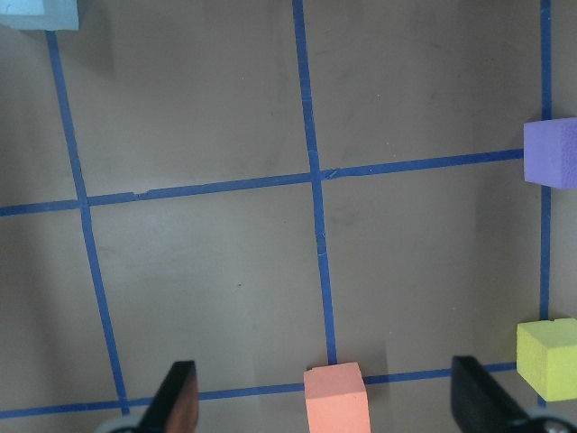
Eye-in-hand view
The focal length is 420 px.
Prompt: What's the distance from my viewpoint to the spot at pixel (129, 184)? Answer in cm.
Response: The distance between the lens and the spot at pixel (129, 184) is 43.4 cm.

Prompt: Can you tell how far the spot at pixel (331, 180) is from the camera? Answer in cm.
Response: The range from the camera to the spot at pixel (331, 180) is 43.3 cm.

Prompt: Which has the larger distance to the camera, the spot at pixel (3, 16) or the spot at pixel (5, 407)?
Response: Between the spot at pixel (3, 16) and the spot at pixel (5, 407), the greater distance from the camera belongs to the spot at pixel (5, 407).

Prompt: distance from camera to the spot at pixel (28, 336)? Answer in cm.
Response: The camera sees the spot at pixel (28, 336) at a depth of 46.8 cm.

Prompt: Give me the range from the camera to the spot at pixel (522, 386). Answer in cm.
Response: In this image, the depth of the spot at pixel (522, 386) is roughly 47.9 cm.

